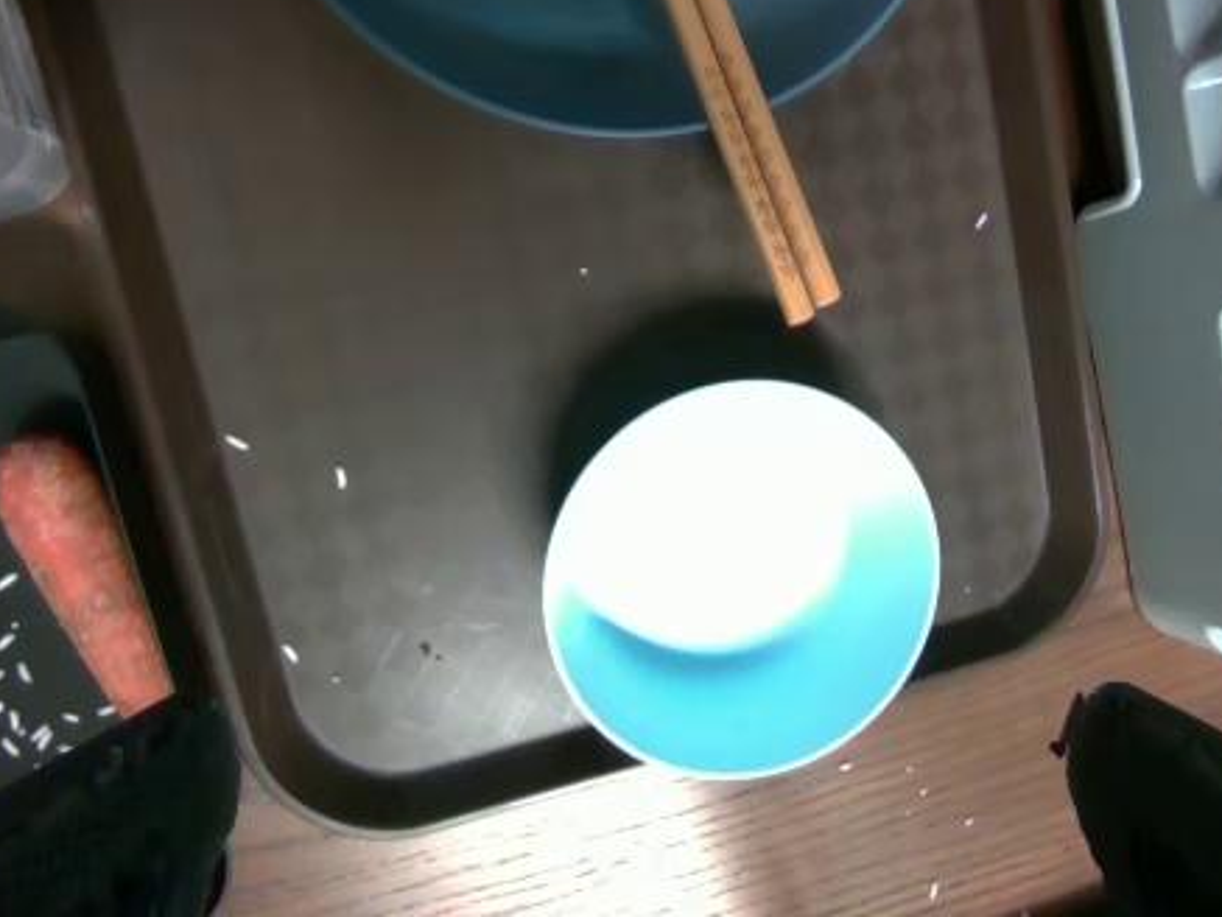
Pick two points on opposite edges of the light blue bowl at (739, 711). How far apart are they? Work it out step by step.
Physical size ≈ 12.0 cm
Edge pixels: (597, 725), (887, 434)
Apparent size = √((887 - 597)² + (725 - 434)²) = 411 px
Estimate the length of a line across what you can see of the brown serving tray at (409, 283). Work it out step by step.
Physical size ≈ 30.5 cm
Edge pixels: (128, 379), (1073, 273)
Apparent size = √((1073 - 128)² + (379 - 273)²) = 951 px
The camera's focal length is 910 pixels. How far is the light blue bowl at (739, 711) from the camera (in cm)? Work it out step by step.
Distance from the camera = focal length · physical size / apparent size = 910 · 12.0 / 411 = 26.6 cm
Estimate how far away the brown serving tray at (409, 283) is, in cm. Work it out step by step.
Distance from the camera = focal length · physical size / apparent size = 910 · 30.5 / 951 = 29.2 cm
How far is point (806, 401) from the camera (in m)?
0.260
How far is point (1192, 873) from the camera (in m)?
0.072
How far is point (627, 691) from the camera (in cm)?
28.3
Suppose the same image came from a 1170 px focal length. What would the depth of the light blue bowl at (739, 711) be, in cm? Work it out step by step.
Distance from the camera = focal length · physical size / apparent size = 1170 · 12.0 / 411 = 34.2 cm
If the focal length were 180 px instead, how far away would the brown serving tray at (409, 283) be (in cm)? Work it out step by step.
Distance from the camera = focal length · physical size / apparent size = 180 · 30.5 / 951 = 5.8 cm
